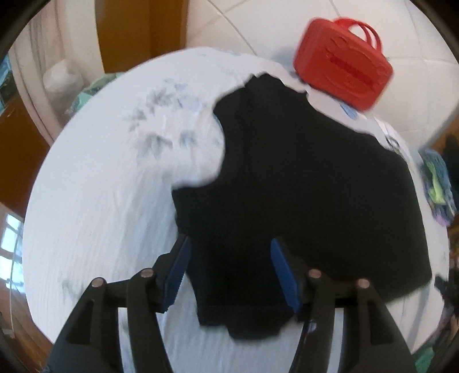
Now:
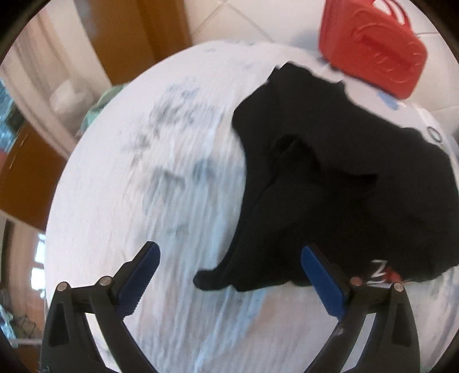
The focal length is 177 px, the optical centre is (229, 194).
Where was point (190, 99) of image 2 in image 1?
[180, 90]
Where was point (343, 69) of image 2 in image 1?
[311, 83]
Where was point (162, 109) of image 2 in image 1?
[157, 95]
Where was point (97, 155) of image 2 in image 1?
[98, 122]
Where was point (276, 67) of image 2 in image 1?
[254, 75]
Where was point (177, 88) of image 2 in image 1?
[171, 81]
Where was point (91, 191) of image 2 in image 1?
[90, 148]
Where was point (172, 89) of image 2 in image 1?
[167, 81]
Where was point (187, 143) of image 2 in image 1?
[176, 120]
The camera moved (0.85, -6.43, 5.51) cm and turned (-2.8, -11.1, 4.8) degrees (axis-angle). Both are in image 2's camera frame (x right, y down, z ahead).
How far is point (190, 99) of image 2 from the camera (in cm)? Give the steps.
Same point in image 1: (180, 90)
Lens distortion: too large to triangulate
Depth by eye ≈ 25.3 cm
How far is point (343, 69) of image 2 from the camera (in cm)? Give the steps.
Same point in image 1: (311, 83)
Lens distortion: too large to triangulate
Depth by eye ≈ 27.2 cm
